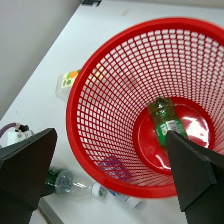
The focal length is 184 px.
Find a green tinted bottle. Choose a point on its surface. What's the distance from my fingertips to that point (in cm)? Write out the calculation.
Where the fingertips would meet: pixel (110, 133), depth ≈ 14.9 cm
Green tinted bottle: pixel (165, 119), depth ≈ 39.6 cm
Forward = object depth - fingertip depth = 39.6 - 14.9 = 24.7 cm
Right of the fingertips ≈ 10.6 cm
Down from the fingertips ≈ -0.4 cm
Total distance = √(forward² + right² + down²) = √(24.7² + 10.6² + (-0.4)²) = 26.9 cm
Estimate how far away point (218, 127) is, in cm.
33.3
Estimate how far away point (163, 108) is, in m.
0.41
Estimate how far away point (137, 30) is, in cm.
30.0
